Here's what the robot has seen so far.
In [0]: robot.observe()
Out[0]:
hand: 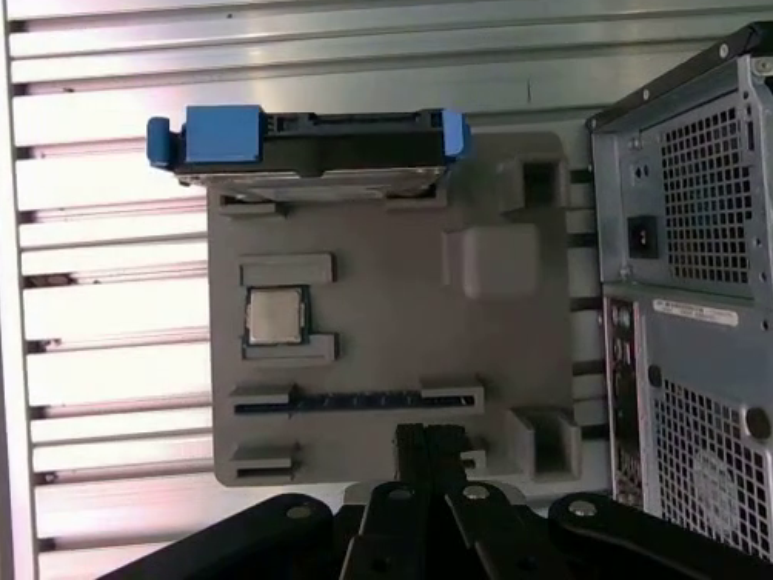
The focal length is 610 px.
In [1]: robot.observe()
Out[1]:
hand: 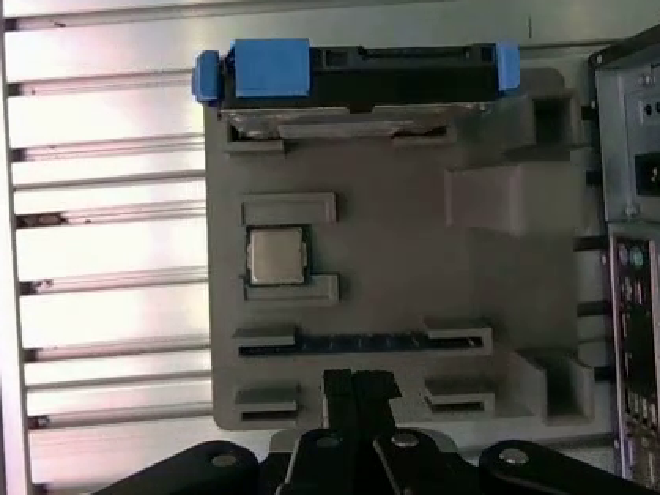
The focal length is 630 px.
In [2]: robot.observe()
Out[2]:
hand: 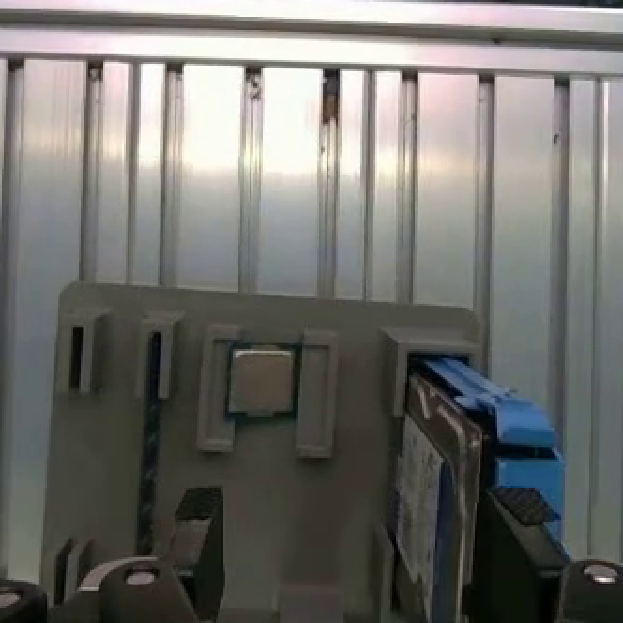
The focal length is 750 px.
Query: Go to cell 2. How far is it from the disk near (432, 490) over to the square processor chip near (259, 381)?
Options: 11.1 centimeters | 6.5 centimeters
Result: 11.1 centimeters
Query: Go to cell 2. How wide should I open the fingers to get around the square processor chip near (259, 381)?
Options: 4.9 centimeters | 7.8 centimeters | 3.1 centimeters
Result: 3.1 centimeters
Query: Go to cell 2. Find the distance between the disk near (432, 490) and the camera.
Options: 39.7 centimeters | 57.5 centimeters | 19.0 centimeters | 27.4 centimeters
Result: 27.4 centimeters
